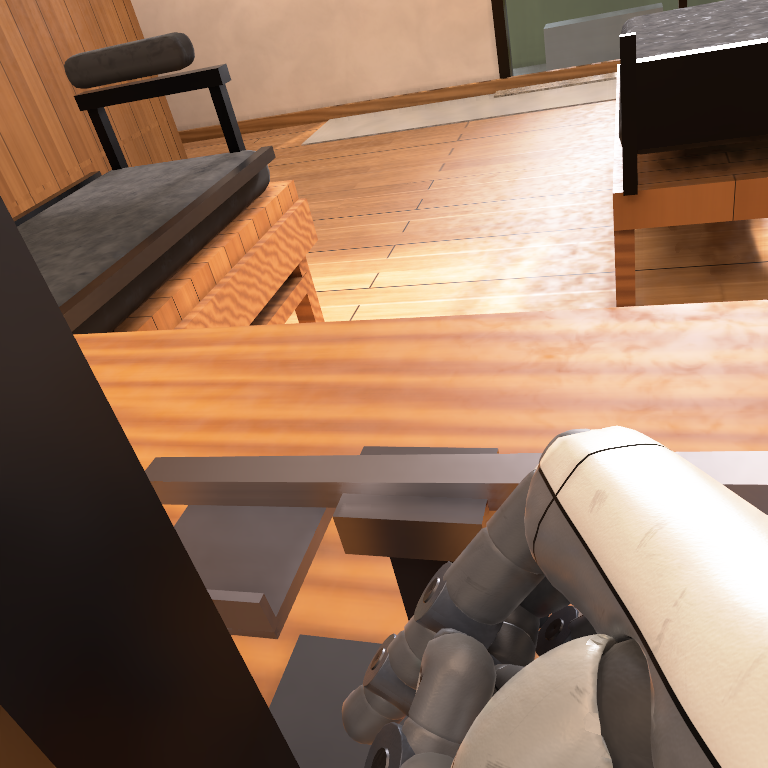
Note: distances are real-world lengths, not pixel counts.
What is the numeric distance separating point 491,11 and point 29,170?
130.65 inches

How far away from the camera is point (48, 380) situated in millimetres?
126

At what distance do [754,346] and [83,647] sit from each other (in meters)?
0.677

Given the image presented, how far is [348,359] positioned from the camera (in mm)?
805

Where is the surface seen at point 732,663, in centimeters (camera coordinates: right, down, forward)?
(3.8, 3.0, 7.6)

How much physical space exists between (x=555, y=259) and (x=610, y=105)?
7.021 ft

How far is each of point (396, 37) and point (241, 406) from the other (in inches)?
202.14

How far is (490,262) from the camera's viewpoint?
2.844m

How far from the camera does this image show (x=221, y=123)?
2.266m

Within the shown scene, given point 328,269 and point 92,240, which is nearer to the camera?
point 92,240

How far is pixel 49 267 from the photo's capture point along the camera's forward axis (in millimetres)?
1714

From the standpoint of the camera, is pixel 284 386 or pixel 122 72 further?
pixel 122 72

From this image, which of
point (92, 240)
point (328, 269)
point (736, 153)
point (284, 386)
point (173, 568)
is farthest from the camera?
point (328, 269)

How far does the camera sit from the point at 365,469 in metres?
0.240

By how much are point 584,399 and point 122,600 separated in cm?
56.4

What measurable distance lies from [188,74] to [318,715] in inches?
86.26

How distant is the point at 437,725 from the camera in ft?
0.450

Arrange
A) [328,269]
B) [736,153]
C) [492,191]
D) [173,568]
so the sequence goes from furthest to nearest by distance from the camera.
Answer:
[492,191]
[328,269]
[736,153]
[173,568]

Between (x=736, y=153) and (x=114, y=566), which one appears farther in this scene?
(x=736, y=153)

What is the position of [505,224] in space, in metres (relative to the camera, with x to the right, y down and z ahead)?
(0.545, -0.715, 3.135)

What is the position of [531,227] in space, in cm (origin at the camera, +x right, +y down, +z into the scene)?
(64.3, -68.2, 304.8)

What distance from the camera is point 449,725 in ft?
0.450

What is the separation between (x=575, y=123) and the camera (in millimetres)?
4173
